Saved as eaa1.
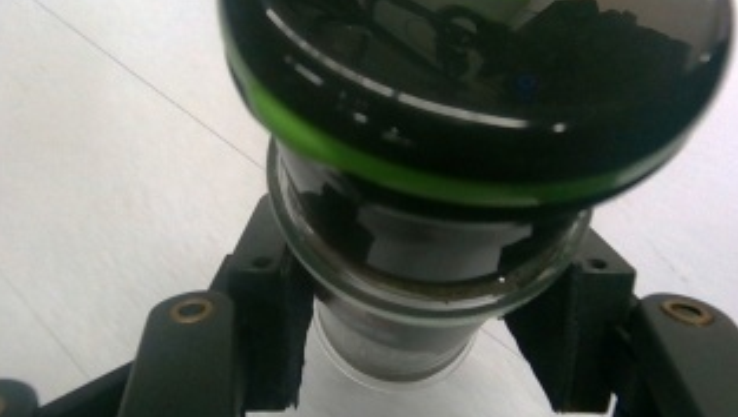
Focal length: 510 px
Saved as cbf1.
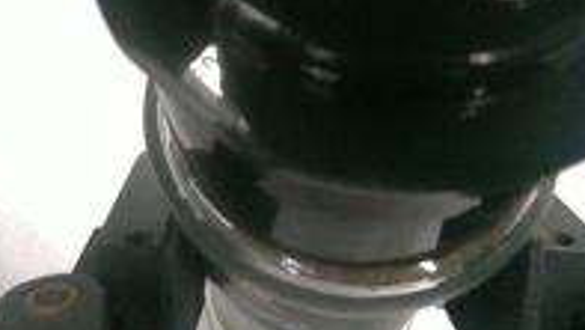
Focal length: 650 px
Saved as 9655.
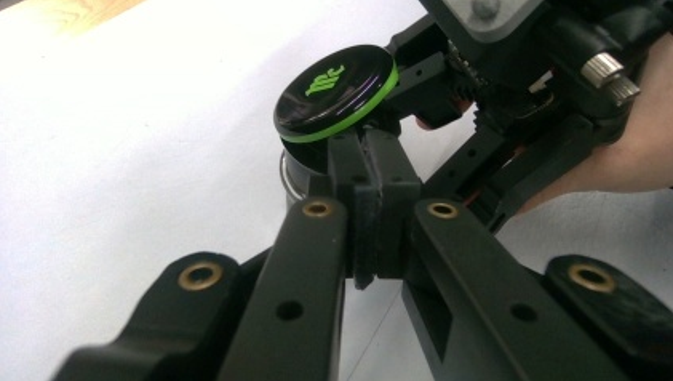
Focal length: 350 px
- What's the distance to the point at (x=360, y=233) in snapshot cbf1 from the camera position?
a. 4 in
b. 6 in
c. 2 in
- c
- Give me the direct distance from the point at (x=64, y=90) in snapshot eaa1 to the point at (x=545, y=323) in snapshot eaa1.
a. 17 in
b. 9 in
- b
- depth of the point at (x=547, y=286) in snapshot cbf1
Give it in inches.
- 3 in
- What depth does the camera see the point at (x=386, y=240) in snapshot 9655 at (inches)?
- 4 in
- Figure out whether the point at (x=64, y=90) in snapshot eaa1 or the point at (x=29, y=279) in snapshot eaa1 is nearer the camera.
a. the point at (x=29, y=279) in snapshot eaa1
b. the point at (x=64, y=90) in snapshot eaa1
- a
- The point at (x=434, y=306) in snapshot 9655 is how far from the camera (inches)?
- 3 in
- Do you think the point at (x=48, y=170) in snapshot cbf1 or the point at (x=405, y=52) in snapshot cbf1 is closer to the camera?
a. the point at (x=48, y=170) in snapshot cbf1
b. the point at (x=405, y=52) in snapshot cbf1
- b
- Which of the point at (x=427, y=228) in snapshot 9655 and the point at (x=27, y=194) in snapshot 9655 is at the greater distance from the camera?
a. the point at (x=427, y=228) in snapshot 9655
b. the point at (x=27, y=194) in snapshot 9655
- b
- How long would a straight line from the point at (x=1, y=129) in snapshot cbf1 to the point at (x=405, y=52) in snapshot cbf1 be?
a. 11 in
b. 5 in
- b
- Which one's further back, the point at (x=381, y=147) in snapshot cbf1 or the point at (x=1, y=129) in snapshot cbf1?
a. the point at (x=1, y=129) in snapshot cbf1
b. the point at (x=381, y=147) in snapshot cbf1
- a
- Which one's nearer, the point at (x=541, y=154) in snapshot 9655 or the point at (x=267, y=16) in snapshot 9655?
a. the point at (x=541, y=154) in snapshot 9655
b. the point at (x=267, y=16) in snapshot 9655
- a
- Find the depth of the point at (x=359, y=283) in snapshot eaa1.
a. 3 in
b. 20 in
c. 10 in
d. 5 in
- a
